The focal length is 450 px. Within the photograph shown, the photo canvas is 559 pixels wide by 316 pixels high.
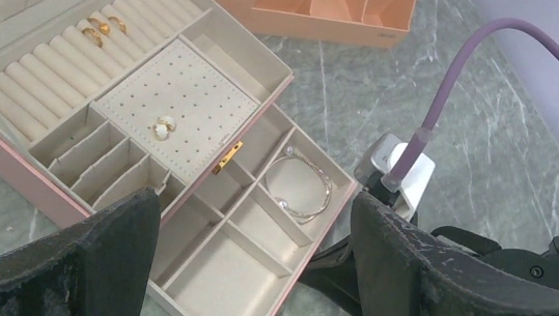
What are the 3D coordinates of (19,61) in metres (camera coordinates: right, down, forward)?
(-0.198, -0.073, 0.333)

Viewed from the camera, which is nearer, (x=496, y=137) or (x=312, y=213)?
(x=312, y=213)

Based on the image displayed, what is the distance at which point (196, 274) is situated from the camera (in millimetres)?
393

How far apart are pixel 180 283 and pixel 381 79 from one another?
38.7cm

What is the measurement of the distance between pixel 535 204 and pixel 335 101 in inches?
13.57

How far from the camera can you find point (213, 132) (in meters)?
0.373

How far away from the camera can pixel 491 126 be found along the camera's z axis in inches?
26.81

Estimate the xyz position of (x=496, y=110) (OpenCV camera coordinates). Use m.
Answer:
(0.342, -0.076, 0.706)

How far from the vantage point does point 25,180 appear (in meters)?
0.317

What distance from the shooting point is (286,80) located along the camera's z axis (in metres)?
0.420

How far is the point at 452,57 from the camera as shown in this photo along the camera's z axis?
0.714 metres

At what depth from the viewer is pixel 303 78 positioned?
550mm

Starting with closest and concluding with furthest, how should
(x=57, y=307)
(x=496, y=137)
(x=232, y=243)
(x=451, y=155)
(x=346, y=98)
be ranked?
(x=57, y=307) < (x=232, y=243) < (x=346, y=98) < (x=451, y=155) < (x=496, y=137)

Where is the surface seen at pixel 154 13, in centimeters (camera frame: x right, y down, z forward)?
(-11.6, -13.3, 40.6)

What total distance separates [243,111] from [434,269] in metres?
0.324

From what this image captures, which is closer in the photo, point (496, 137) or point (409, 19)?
point (409, 19)

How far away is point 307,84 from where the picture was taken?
0.548 m

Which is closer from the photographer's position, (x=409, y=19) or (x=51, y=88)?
(x=51, y=88)

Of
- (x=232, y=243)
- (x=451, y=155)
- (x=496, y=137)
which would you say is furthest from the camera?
(x=496, y=137)

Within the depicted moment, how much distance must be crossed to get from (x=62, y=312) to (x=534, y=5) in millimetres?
905

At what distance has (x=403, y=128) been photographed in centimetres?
59.2

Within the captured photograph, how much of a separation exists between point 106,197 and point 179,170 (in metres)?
0.058

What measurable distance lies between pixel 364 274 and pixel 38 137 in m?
0.266
